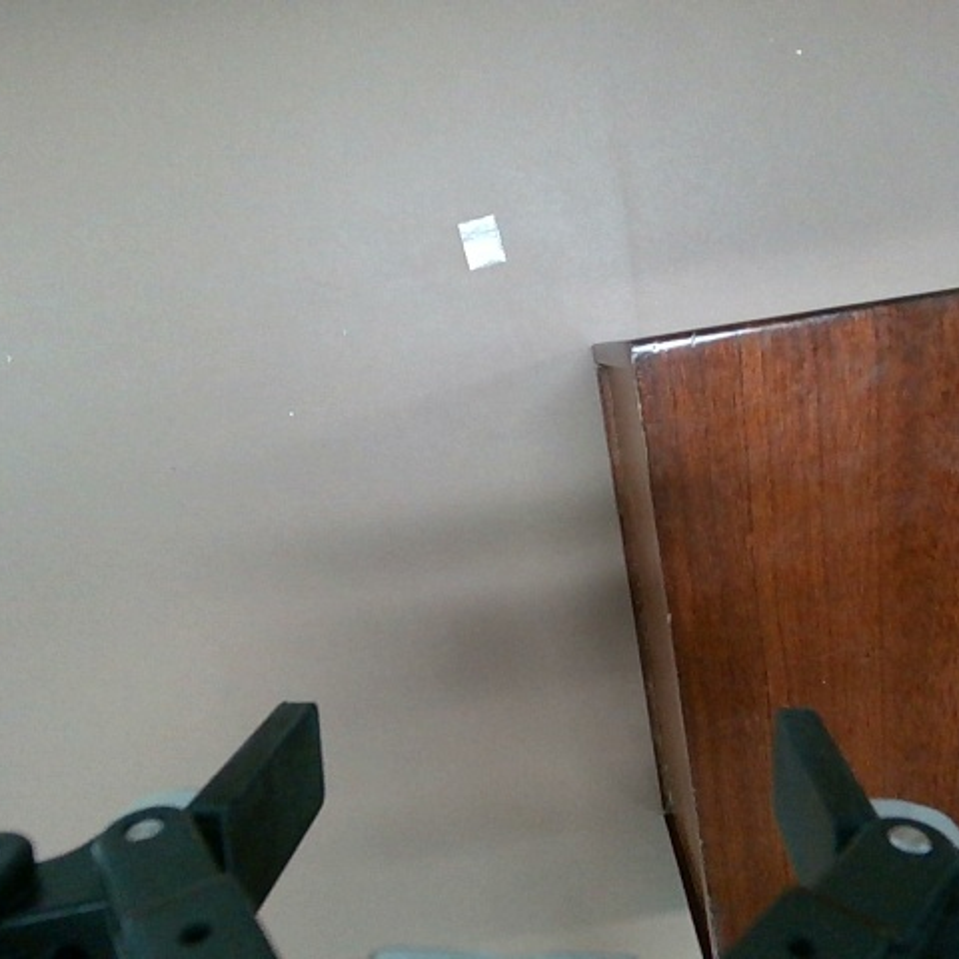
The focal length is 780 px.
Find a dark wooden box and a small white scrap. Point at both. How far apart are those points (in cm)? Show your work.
Dark wooden box: at (906, 600), depth ~ 31.7 cm
Small white scrap: at (480, 244), depth ~ 48.8 cm
Offset across the image ~ 27.6 cm
Depth offset = 48.8 - 31.7 = 17.1 cm
Total distance = sqrt(offset across the image**2 + depth offset**2) = sqrt(27.6**2 + 17.1**2) = 32.5 cm
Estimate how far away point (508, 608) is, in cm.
52.9
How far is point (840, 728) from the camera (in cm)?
32.5
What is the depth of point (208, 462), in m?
0.51
